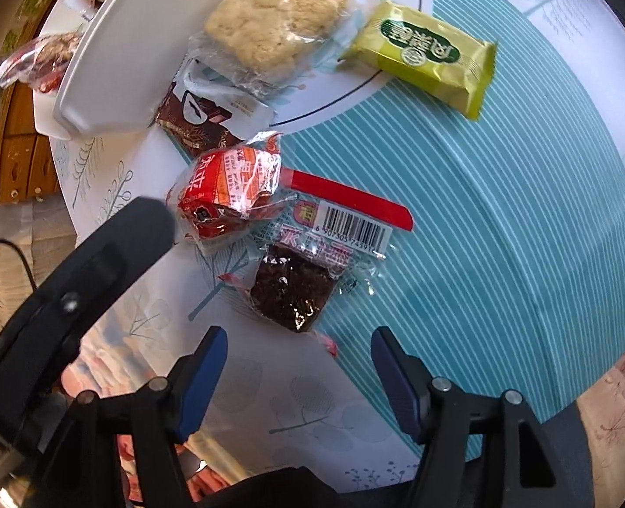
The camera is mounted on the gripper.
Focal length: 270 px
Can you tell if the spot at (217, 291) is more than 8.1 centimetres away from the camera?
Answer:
yes
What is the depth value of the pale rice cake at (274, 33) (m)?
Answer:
0.090 metres
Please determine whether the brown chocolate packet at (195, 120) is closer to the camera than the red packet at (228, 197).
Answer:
no
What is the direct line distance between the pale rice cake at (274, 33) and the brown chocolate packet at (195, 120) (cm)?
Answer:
7.4 centimetres
